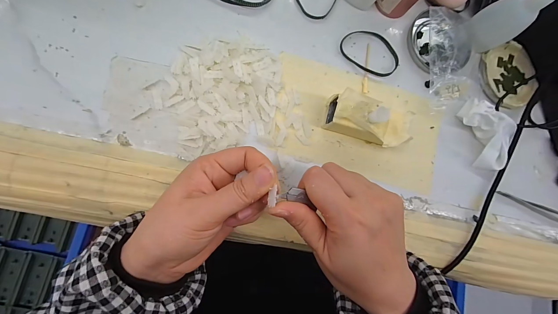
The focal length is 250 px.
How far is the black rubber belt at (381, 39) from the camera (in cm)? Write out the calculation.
Endpoints: (345, 35), (396, 69)
Real span ~ 7.0 cm
Apparent span = sqrt((396 - 345)**2 + (69 - 35)**2) = 61 px
Distance from the camera = focal length * real span / apparent span = 250 * 7.0 / 61 = 28.7 cm
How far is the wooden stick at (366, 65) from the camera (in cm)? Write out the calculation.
Endpoints: (367, 43), (365, 94)
Real span ~ 5.7 cm
Apparent span = sqrt((367 - 365)**2 + (94 - 43)**2) = 51 px
Distance from the camera = focal length * real span / apparent span = 250 * 5.7 / 51 = 27.9 cm
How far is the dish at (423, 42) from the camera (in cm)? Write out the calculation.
Endpoints: (428, 8), (428, 73)
Real span ~ 7.5 cm
Apparent span = 73 - 8 = 65 px
Distance from the camera = focal length * real span / apparent span = 250 * 7.5 / 65 = 28.8 cm
